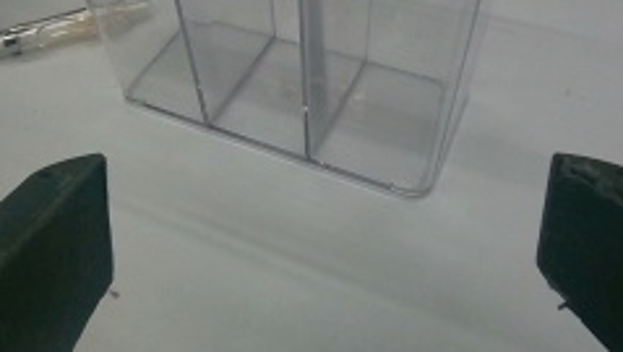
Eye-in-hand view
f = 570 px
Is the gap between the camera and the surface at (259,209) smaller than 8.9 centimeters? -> No
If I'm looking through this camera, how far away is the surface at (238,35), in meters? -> 0.166 meters
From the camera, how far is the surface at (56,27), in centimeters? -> 24.4 centimeters
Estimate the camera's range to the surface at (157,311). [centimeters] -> 16.9 centimeters
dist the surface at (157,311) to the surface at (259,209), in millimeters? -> 47 millimeters
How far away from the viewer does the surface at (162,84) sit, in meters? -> 0.204 meters
